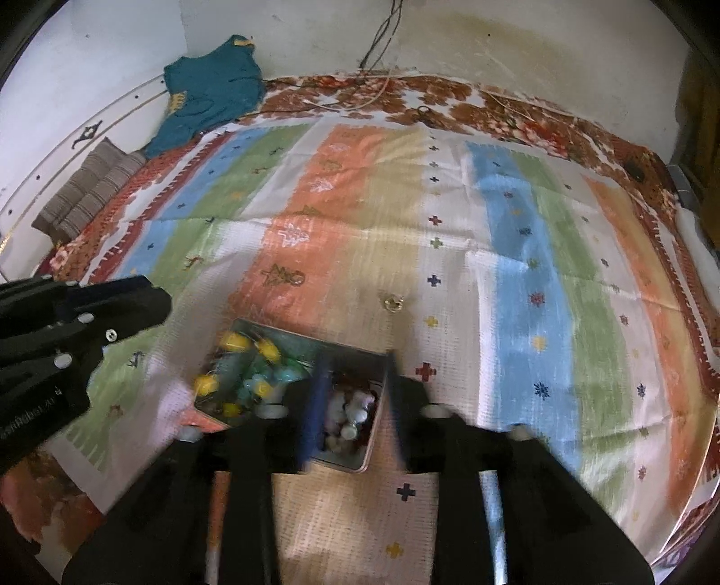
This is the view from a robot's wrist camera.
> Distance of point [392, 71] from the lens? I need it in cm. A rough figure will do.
Point [392, 71] is at a depth of 73 centimetres.
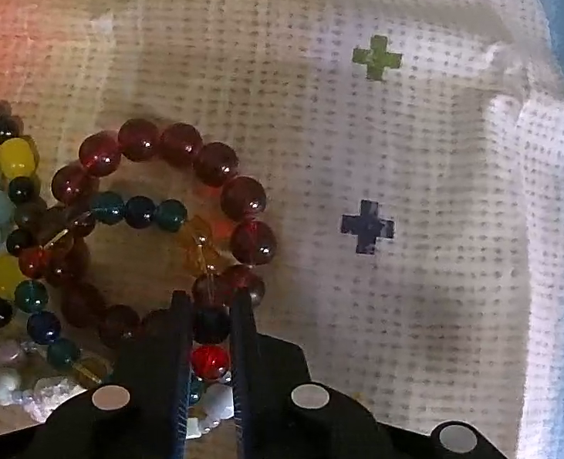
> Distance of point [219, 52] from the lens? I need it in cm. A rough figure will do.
Point [219, 52] is at a depth of 15 centimetres.
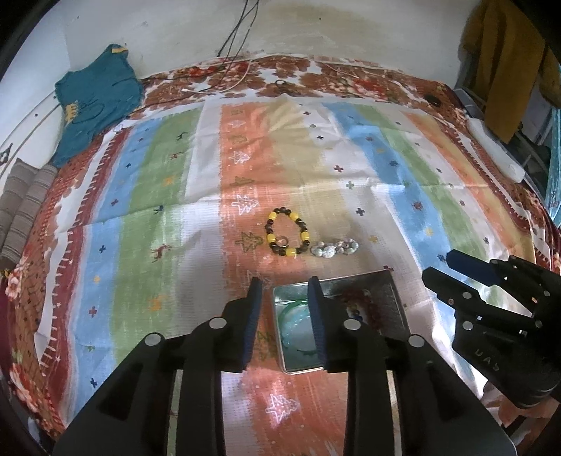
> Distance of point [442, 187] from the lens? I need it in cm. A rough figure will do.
Point [442, 187] is at a depth of 42 centimetres.
